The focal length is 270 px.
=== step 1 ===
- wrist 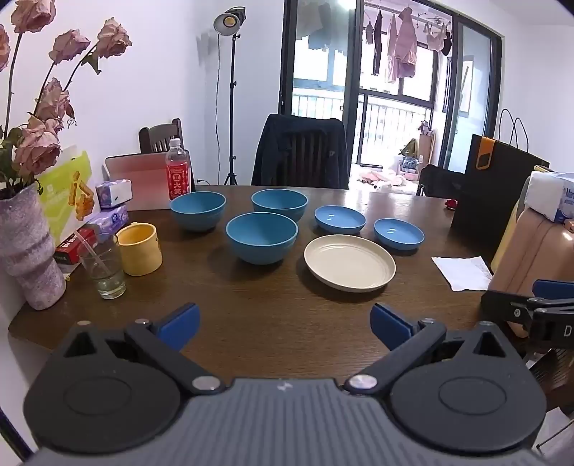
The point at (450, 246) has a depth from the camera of 0.675 meters.
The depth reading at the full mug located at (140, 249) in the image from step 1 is 0.477 meters.
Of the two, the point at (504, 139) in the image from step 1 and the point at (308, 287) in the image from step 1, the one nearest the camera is the point at (308, 287) in the image from step 1.
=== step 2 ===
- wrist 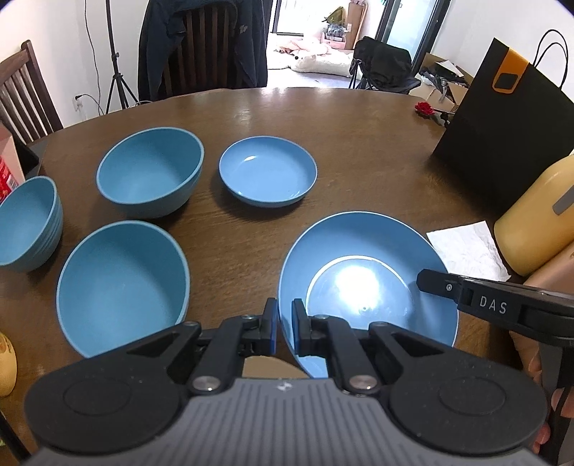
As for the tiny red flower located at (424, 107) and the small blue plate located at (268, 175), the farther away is the tiny red flower.
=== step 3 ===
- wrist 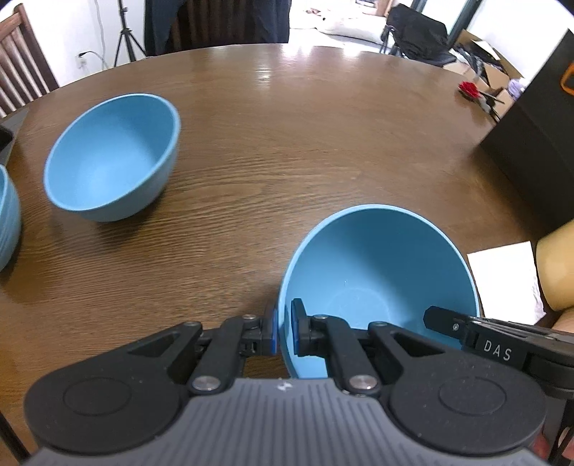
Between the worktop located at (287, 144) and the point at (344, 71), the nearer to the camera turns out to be the worktop located at (287, 144).
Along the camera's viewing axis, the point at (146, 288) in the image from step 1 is 0.474 meters out.
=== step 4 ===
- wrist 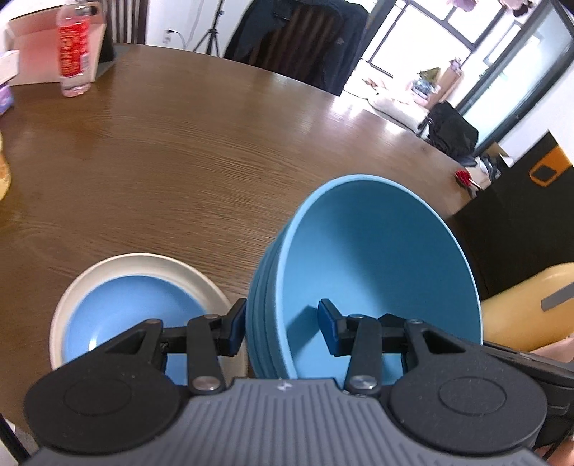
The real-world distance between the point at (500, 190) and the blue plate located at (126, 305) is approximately 0.658 meters.
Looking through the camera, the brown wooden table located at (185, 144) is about 0.374 meters away.
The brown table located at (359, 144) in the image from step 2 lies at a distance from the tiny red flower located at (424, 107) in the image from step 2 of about 0.350 meters.
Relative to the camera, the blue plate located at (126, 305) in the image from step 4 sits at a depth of 0.222 meters.
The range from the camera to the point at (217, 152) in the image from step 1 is 1.986 meters.
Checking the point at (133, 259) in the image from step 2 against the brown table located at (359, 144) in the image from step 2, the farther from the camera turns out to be the brown table located at (359, 144) in the image from step 2.
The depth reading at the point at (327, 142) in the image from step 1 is 1.515 meters.
